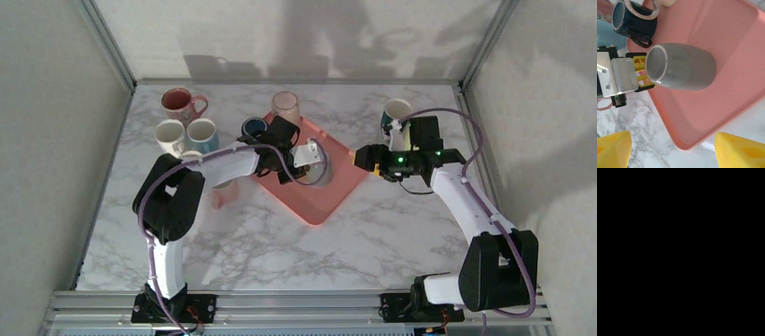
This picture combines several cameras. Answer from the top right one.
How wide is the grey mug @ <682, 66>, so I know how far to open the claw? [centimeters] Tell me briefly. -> Somewhere near 7.1 centimetres.
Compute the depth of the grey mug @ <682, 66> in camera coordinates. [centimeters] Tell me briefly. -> Approximately 19.3 centimetres.
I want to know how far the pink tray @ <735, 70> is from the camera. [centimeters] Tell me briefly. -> About 21.5 centimetres.
